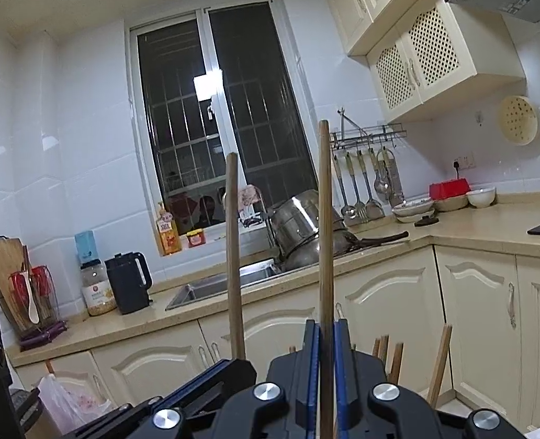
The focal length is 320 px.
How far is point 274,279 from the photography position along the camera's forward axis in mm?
1069

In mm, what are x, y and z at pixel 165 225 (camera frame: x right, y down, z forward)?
(-511, 21, 1523)

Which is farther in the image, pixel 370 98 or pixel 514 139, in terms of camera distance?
pixel 370 98

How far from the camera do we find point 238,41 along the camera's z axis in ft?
5.389

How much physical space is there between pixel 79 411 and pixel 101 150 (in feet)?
3.847

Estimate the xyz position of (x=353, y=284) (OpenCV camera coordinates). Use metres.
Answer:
(0.272, 0.212, 1.021)

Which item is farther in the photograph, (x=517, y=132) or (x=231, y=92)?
(x=231, y=92)

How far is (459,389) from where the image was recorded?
3.341ft

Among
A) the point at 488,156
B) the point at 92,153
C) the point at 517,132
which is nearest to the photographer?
the point at 517,132

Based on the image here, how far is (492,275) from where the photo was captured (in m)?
0.760

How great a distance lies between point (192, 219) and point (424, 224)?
110.3 centimetres

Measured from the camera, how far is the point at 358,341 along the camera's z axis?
102.0 centimetres

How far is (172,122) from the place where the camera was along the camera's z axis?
1.610 m

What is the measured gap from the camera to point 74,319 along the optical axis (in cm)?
124.4

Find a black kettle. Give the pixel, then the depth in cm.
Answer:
[128,281], 116.8 cm

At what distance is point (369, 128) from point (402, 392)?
5.591ft

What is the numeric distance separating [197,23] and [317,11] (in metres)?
0.691

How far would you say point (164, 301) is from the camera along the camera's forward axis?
120.5 cm
